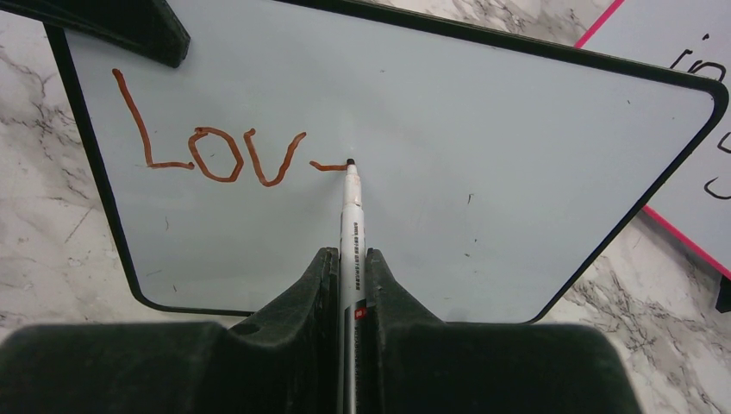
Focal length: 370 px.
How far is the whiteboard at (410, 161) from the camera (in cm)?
18.8
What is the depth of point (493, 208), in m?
0.212
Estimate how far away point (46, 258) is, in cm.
26.2
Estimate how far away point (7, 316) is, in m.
0.249
